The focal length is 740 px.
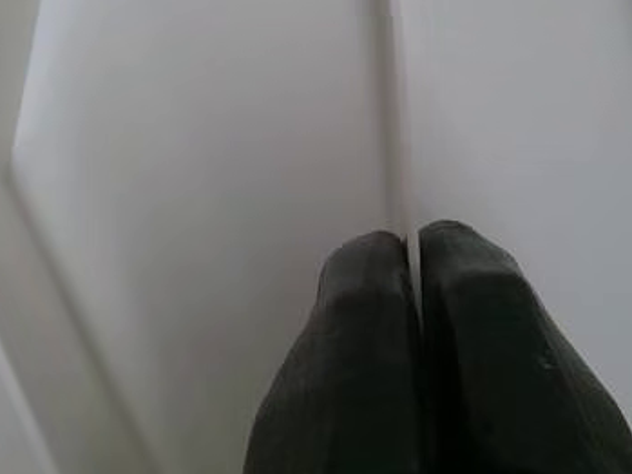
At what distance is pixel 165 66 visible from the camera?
140 mm

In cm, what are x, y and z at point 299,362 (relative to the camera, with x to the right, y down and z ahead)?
(-0.1, 1.2, 7.0)

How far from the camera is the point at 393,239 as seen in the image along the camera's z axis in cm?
9.0

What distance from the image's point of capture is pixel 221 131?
0.13m

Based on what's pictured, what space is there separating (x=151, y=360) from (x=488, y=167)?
0.06m

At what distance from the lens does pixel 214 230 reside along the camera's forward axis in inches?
4.81

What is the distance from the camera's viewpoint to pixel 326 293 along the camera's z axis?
0.08 meters

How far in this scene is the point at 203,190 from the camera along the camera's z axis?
12.5 cm

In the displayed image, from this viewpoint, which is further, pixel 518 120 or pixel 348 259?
pixel 518 120

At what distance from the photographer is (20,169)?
0.437 ft

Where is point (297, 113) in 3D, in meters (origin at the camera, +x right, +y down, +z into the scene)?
(-0.003, -0.022, 0.130)

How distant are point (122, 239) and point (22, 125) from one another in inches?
1.33

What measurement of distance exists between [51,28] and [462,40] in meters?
0.08

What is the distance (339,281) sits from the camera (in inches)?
3.09

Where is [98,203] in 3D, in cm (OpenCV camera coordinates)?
(-3.7, -0.6, 12.8)

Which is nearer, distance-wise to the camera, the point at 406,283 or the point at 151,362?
the point at 406,283

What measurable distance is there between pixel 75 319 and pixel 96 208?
20mm

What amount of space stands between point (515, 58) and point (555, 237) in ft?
0.11

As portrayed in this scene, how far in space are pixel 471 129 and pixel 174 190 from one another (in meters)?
0.05

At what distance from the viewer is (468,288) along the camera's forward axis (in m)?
0.07
